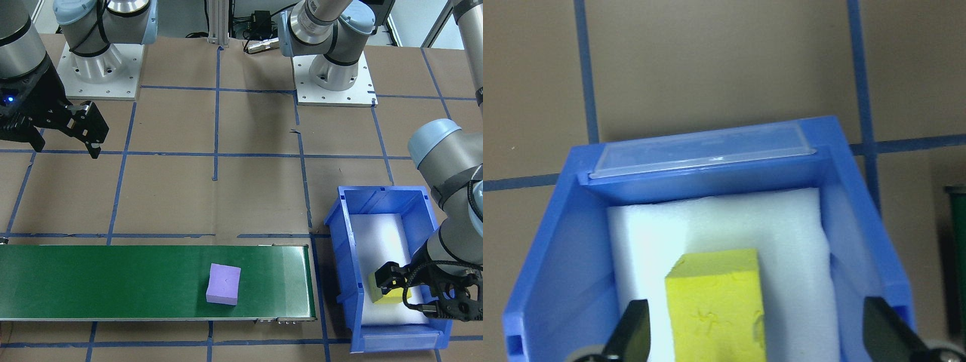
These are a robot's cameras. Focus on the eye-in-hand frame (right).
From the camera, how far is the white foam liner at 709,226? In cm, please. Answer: From the lens, the white foam liner at 709,226 is about 27.9 cm away.
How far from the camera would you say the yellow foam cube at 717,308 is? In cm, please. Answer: In camera coordinates, the yellow foam cube at 717,308 has a depth of 21.5 cm.
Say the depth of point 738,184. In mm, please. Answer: From the viewpoint of this photo, point 738,184 is 263 mm away.
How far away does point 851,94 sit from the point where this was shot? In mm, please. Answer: Point 851,94 appears at a camera distance of 295 mm.
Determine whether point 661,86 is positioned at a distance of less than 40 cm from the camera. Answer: Yes
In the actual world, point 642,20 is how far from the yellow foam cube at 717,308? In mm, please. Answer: The 3D distance between point 642,20 and the yellow foam cube at 717,308 comes to 249 mm.
